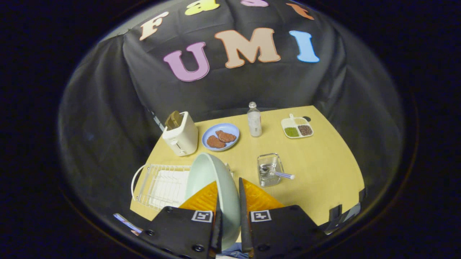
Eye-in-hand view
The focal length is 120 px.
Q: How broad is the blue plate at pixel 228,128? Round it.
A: Around 21 centimetres across.
